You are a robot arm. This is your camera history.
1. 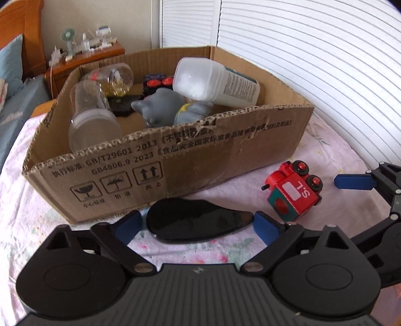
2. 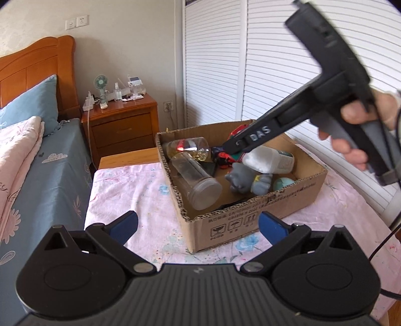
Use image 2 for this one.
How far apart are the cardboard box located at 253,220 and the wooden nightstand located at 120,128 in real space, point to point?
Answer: About 101.6 cm.
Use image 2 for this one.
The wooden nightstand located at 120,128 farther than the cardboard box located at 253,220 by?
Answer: About 79.8 cm.
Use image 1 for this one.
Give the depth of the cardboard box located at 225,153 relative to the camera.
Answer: About 14.5 cm.
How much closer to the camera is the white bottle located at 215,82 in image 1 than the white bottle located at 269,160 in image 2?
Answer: 12.5 cm.
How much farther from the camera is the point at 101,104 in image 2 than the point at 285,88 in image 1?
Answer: 83.9 cm.
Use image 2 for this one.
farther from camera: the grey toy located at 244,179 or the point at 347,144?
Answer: The grey toy located at 244,179.
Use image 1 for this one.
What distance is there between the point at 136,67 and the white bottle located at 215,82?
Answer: About 19.4 cm.
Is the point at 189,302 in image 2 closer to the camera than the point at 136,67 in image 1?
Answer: Yes.
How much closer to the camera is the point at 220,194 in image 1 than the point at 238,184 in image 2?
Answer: 11.2 cm.
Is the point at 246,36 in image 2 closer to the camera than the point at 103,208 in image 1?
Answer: No.
